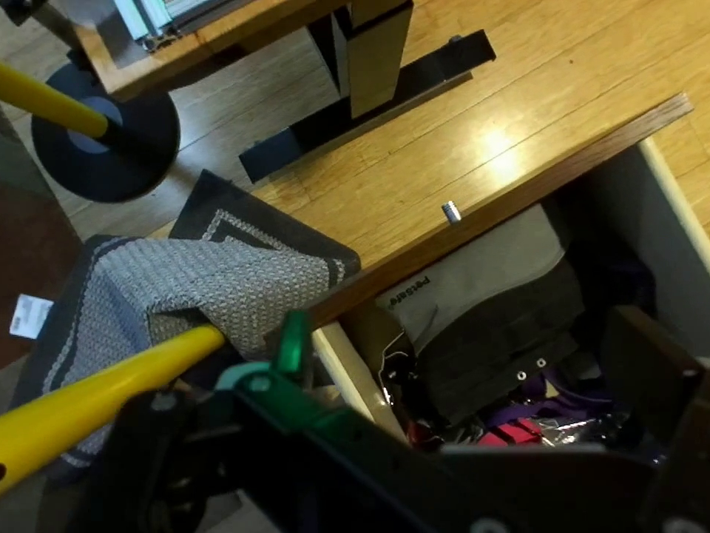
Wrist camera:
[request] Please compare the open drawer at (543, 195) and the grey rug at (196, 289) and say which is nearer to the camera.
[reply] The open drawer.
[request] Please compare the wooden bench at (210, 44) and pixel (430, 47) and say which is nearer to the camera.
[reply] The wooden bench at (210, 44).
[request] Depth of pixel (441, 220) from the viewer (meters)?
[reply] 1.363 m.
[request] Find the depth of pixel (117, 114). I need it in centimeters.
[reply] 133.6 cm.
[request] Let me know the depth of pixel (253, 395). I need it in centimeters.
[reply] 11.2 cm.
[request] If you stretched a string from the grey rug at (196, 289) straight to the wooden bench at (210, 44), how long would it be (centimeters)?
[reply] 69.3 cm.
